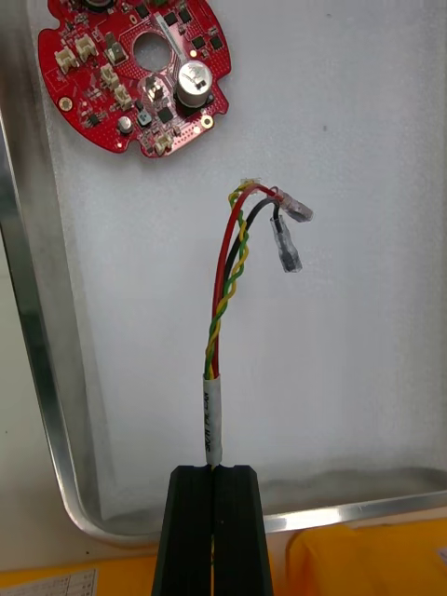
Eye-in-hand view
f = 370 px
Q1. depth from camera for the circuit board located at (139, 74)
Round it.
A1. Approximately 7 inches.

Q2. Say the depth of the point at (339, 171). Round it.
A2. Approximately 8 inches.

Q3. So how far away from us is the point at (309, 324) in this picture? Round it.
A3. Approximately 9 inches.

